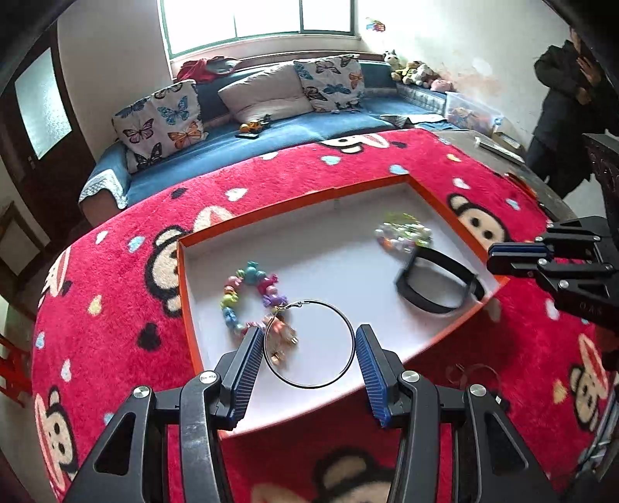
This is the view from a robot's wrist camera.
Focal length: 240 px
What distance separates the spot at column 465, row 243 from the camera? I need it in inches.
Depth: 9.3 inches.
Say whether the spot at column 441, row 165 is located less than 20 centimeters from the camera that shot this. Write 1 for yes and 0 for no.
0
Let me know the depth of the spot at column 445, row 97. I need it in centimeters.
About 128.5 centimeters.
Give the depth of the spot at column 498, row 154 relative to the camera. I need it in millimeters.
The spot at column 498, row 154 sits about 440 millimeters away.
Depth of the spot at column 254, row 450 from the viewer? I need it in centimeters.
13.7 centimeters, roughly.
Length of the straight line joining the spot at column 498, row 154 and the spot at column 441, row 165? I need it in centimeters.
Roughly 31.6 centimeters.
